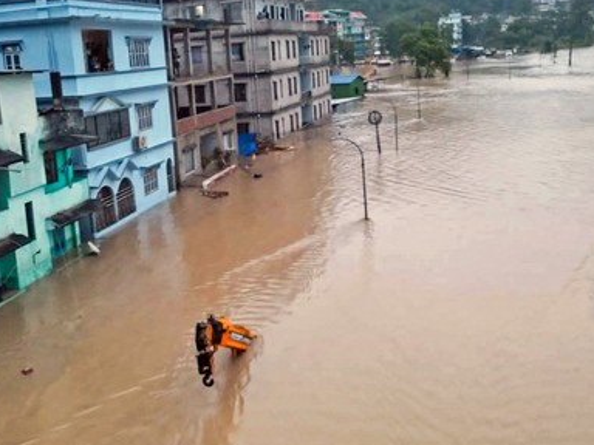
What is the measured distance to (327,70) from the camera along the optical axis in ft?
189

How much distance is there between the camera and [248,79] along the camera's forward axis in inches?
1685

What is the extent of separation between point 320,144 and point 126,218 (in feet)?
63.7

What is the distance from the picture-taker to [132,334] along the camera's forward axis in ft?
55.8

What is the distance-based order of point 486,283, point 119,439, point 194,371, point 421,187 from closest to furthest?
point 119,439
point 194,371
point 486,283
point 421,187

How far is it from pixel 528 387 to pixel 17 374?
33.7 feet

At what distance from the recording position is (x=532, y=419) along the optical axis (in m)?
12.7

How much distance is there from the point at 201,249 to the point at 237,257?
5.23ft

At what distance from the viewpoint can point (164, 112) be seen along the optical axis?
97.6 ft

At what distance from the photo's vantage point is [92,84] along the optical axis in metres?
23.9

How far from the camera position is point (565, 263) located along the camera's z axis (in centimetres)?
2047

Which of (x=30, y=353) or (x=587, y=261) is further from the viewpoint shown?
(x=587, y=261)

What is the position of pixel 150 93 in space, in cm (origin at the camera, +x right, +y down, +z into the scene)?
(-587, -519, 2847)

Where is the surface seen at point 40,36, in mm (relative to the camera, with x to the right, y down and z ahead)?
(-8508, -6190, 23271)

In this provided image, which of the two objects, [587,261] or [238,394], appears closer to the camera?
[238,394]

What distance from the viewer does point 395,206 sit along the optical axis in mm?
27946

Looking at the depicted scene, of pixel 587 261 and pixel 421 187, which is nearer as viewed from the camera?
pixel 587 261

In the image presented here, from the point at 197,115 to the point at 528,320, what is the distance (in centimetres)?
2145

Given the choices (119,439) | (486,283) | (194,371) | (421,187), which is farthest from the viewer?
(421,187)

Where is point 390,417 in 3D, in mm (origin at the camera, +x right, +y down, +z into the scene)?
(1628, 3421, 12954)

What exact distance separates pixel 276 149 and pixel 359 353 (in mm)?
27385

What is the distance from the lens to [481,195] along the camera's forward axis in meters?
28.6

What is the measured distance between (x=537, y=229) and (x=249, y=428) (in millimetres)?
14328
